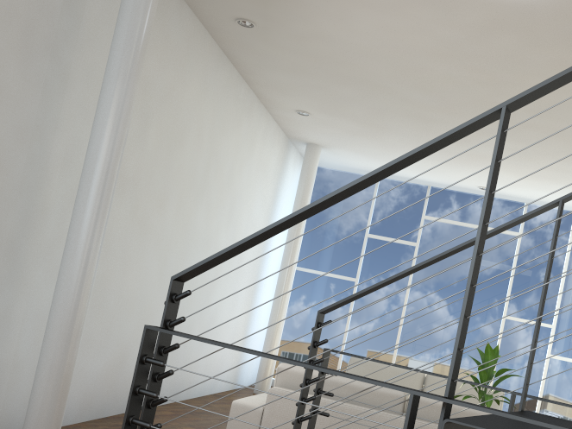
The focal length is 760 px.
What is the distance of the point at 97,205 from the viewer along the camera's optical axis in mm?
3175

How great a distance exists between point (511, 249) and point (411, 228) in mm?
1037

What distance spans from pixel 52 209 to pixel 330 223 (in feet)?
16.4

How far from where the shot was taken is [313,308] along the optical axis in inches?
318

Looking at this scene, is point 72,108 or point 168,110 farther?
point 168,110

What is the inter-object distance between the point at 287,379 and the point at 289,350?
14.8ft

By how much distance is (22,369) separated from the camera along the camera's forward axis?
3.41 metres

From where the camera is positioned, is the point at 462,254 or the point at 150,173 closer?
the point at 150,173

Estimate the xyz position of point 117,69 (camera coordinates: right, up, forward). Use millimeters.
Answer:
(-692, 594, 3237)

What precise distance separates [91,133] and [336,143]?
4054 mm

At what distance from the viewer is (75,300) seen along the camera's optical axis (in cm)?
313

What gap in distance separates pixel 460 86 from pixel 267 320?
3767mm

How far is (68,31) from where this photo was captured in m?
3.34

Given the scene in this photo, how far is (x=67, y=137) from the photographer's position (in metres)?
3.47

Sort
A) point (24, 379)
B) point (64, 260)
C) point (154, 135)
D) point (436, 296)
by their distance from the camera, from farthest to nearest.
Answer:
point (436, 296) → point (154, 135) → point (24, 379) → point (64, 260)

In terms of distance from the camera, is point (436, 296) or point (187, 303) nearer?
point (187, 303)

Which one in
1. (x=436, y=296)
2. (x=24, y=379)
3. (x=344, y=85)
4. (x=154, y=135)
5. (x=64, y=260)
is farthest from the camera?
(x=436, y=296)

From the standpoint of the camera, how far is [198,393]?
19.6ft

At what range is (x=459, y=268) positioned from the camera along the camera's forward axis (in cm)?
786

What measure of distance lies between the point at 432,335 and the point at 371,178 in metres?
6.36

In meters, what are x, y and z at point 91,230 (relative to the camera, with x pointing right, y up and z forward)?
(-0.80, -0.07, 3.16)

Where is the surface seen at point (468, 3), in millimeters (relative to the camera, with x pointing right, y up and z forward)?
(864, 989, 3668)

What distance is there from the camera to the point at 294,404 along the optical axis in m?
3.51
